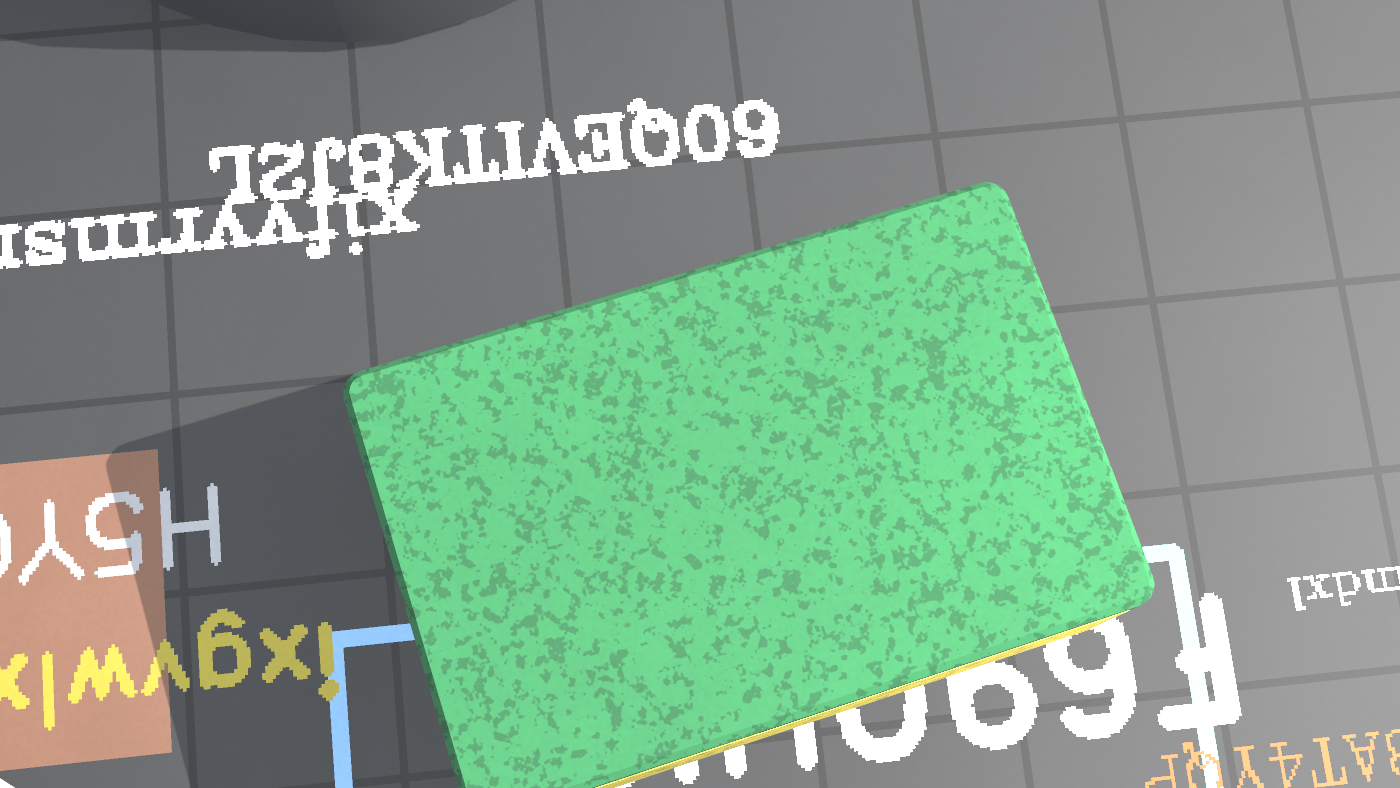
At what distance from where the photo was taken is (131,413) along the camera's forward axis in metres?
0.297

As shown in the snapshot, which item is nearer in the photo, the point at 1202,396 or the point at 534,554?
the point at 534,554

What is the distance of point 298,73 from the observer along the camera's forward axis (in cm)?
31.1

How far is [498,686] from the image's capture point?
10.09 inches

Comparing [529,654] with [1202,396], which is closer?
[529,654]

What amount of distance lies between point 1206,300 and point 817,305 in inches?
2.94

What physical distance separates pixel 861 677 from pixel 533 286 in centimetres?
8.6

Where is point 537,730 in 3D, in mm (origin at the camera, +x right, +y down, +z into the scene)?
(-22, 45, 255)

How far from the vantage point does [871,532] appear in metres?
0.263

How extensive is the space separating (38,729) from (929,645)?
0.133 metres

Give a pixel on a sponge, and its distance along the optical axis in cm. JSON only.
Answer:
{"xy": [743, 497], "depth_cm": 26.4}

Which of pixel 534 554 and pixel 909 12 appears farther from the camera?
pixel 909 12

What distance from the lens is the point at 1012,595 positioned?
0.859ft

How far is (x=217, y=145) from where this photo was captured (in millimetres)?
307

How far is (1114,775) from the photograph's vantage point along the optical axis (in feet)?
0.951

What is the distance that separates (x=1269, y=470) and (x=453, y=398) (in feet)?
0.424

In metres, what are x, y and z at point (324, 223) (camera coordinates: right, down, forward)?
(-0.060, -0.027, 0.305)

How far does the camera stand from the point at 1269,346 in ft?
1.006
